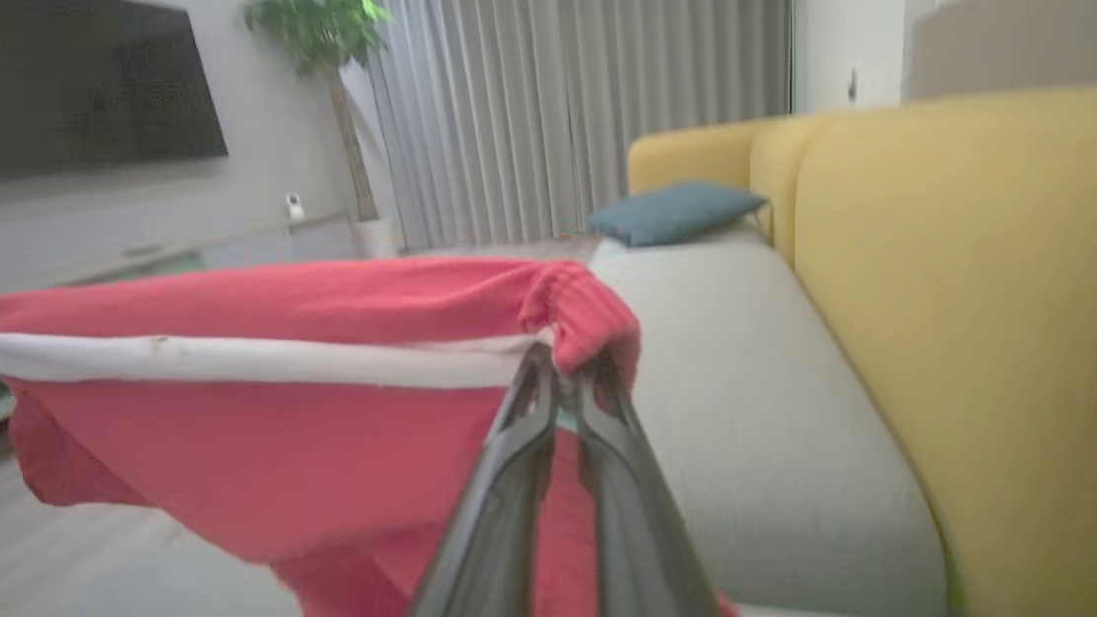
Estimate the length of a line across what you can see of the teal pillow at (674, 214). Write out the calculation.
Actual size ~ 49.2 cm
Edge pixels: (603, 234), (751, 193)
Size in pixels = sqrt((751 - 603)**2 + (234 - 193)**2) = 154 px
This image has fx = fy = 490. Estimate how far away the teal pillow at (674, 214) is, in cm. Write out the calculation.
Depth = focal length * actual size / size in pixels = 490 * 49.2 / 154 = 156.5 cm
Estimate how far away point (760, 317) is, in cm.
86.0
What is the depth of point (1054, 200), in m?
0.336
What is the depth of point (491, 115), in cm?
363.9
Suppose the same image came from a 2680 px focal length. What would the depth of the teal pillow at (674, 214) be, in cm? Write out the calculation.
Depth = focal length * actual size / size in pixels = 2680 * 49.2 / 154 = 856.2 cm
